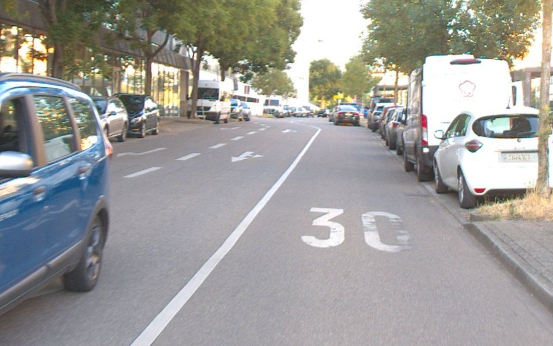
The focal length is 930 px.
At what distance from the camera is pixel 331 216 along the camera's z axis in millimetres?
13969

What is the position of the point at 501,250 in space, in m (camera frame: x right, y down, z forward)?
(2.50, 0.82, 10.39)

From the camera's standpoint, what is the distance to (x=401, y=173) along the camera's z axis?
23.5 meters

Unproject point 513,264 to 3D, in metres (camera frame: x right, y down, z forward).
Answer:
(2.44, 0.89, 9.65)

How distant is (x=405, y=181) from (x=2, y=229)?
16079 millimetres

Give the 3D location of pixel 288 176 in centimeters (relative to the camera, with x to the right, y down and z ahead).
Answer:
(28, 7, 2139)

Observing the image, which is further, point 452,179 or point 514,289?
point 452,179

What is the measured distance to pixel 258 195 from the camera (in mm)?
16777

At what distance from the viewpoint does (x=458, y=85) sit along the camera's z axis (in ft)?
63.3

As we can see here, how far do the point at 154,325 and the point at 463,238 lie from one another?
6174mm

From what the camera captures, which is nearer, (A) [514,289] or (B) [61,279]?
(B) [61,279]

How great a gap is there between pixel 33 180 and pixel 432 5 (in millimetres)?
19898

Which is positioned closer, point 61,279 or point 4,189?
point 4,189

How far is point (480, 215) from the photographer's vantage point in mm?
13386

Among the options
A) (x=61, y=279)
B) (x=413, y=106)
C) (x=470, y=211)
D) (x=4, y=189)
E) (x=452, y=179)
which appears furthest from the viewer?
(x=413, y=106)

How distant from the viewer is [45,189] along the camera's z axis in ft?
20.0

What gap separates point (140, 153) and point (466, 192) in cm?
1496

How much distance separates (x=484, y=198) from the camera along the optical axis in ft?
48.1

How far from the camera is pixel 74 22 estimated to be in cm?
2593

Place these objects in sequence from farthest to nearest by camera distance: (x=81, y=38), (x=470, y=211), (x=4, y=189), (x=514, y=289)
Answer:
(x=81, y=38)
(x=470, y=211)
(x=514, y=289)
(x=4, y=189)

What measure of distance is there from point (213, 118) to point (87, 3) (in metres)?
27.7

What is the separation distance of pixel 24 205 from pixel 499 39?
65.8 feet

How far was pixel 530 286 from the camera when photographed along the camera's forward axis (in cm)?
878
